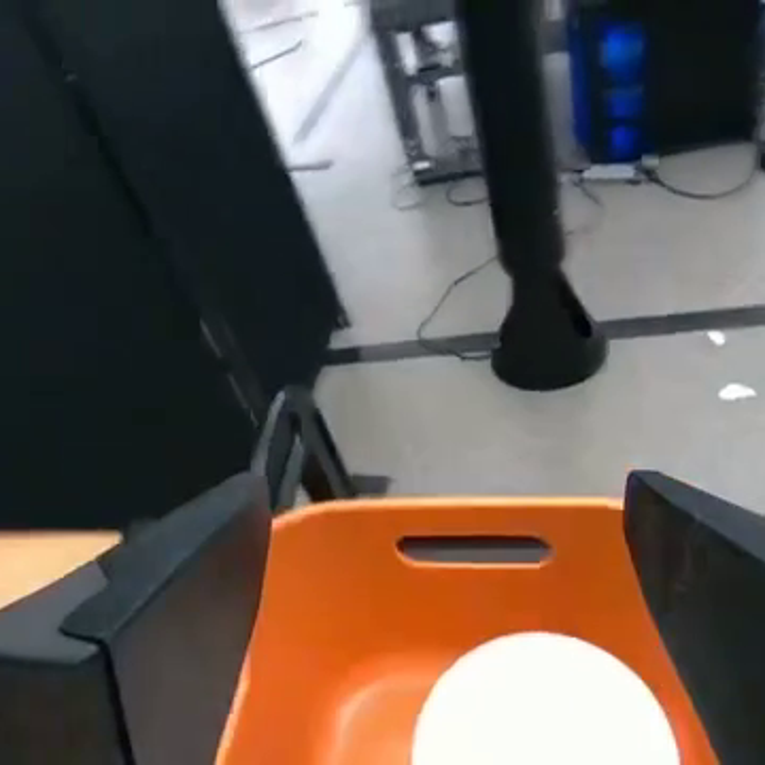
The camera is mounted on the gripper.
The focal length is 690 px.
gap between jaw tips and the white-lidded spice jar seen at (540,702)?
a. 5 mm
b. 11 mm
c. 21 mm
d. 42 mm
d. 42 mm
